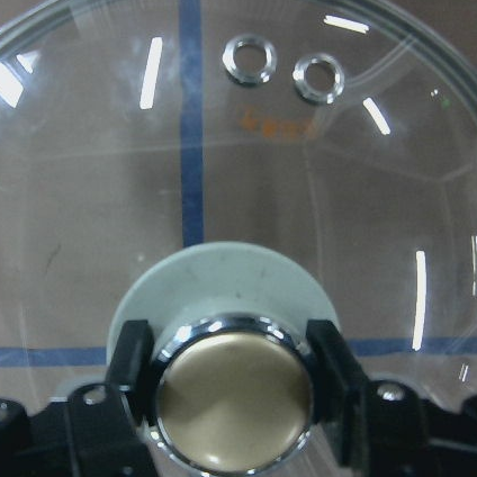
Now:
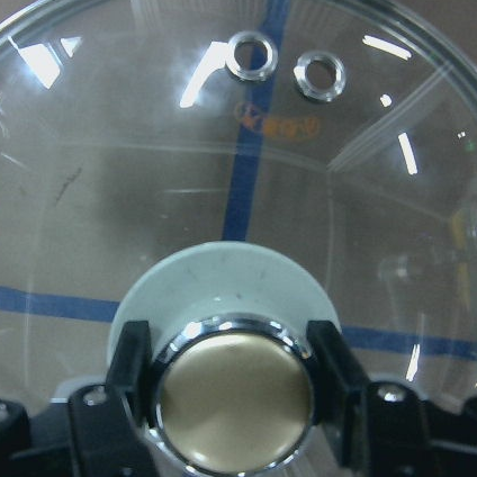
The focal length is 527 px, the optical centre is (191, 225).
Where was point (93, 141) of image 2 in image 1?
[65, 152]
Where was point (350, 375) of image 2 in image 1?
on the gripper
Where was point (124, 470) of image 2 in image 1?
on the gripper
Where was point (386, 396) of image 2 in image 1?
on the gripper
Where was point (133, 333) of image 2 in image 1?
on the gripper
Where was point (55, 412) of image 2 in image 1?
on the gripper
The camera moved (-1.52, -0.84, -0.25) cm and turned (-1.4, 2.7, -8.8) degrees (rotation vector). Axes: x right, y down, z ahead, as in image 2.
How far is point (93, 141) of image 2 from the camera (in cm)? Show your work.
Match in image 1: (65, 152)
Lens distortion: small
Corrected for the turn = (65, 152) rotated by (1.4, -2.7, 8.8) degrees = (52, 117)
Disparity in x = 52 − 93 = -41 px
Pixels from centre = 52 − 191 = -139 px
Depth = (focal length × move right − pixels from centre × move ahead) / disparity = (527 × (-1.52) − (-139) × (-0.25)) / (-41) = (-801.04 − 34.75) / (-41) = -835.79 / (-41) = 20.4 cm
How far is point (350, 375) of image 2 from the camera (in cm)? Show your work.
Match in image 1: it moves with the camera, so can't triangulate
Estimated depth ≈ 12.1 cm
